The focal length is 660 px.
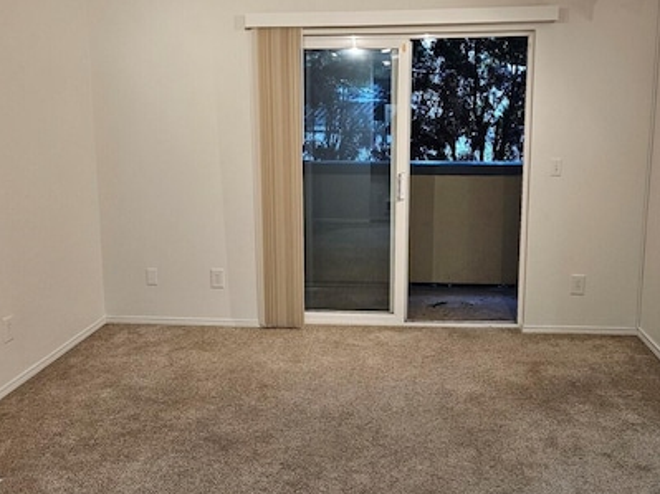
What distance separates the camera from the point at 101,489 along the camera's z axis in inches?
103

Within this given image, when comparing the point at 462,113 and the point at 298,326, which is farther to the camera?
the point at 462,113

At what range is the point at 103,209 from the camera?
4.42 m

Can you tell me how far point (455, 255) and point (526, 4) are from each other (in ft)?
6.84

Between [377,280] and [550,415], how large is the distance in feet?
5.43

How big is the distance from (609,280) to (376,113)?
184 centimetres

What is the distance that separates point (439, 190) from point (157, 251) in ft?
7.19

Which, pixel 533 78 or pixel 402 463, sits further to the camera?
pixel 533 78

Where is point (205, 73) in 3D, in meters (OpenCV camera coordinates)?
(-0.78, -1.10, 4.16)

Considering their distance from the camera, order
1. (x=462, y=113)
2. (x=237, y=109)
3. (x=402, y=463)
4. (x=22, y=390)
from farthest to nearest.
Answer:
1. (x=462, y=113)
2. (x=237, y=109)
3. (x=22, y=390)
4. (x=402, y=463)

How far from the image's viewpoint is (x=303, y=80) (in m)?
4.19

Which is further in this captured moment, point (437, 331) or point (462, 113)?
point (462, 113)

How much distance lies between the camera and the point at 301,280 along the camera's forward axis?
437cm

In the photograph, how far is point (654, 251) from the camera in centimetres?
388

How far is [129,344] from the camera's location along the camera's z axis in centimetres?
417

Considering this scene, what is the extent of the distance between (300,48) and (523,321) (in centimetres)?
227

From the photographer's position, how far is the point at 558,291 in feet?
13.8

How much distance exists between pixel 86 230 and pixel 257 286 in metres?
1.14

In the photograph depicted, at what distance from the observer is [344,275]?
4.54m

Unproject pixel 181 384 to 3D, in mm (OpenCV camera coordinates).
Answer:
(-791, 729, 3579)

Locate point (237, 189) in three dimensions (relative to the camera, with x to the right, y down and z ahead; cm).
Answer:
(-60, -38, 430)

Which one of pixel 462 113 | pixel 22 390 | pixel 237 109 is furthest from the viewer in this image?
pixel 462 113

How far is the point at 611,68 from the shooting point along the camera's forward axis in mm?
3873
